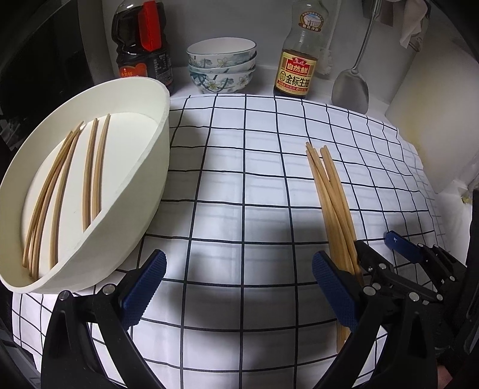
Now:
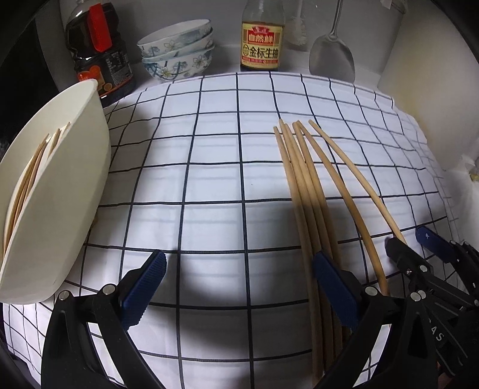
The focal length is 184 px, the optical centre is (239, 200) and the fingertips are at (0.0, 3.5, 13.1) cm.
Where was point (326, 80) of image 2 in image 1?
[345, 111]
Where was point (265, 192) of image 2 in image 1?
[303, 201]
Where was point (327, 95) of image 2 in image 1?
[346, 125]
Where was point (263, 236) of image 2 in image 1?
[304, 232]
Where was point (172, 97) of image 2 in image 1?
[220, 109]
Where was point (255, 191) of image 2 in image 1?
[296, 200]
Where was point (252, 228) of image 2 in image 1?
[296, 226]
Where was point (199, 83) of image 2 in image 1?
[243, 101]
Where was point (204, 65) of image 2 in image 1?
[246, 83]
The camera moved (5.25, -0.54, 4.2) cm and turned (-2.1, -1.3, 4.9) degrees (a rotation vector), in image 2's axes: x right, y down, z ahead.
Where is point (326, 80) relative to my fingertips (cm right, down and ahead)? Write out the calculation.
Same point in image 1: (345, 111)
Lens distortion: too large to triangulate
Depth by eye ~ 21.3 cm
Right of the camera ~ 13.3 cm
Down from the camera ~ -18.2 cm
From the fingertips = (right, down, depth) - fingertips = (13.3, -18.2, 21.3) - (0.0, 3.5, 13.1) = (13.3, -21.7, 8.2) cm
Between the fingers? no
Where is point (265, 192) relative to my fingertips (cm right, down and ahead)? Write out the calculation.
Same point in image 1: (303, 201)
Lens distortion: too large to triangulate
Depth by eye ~ 14.6 cm
Right of the camera = (x - centre x) * depth / focal length = (265 - 239) * 14.6 / 184 = 2.1 cm
Down from the camera = (y - centre y) * depth / focal length = (192 - 200) * 14.6 / 184 = -0.6 cm
From the fingertips = (right, down, depth) - fingertips = (2.1, -0.6, 14.6) - (0.0, 3.5, 13.1) = (2.1, -4.1, 1.5) cm
Between the fingers? no
